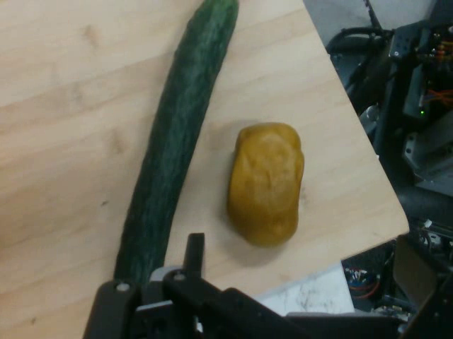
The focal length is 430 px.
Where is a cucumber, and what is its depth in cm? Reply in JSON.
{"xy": [177, 141], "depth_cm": 31.8}
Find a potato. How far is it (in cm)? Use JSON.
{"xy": [266, 182], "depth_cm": 29.7}
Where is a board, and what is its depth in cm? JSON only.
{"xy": [56, 141], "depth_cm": 34.8}
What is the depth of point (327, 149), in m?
0.358
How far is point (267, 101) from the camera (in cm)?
36.6
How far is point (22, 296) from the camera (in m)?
0.317
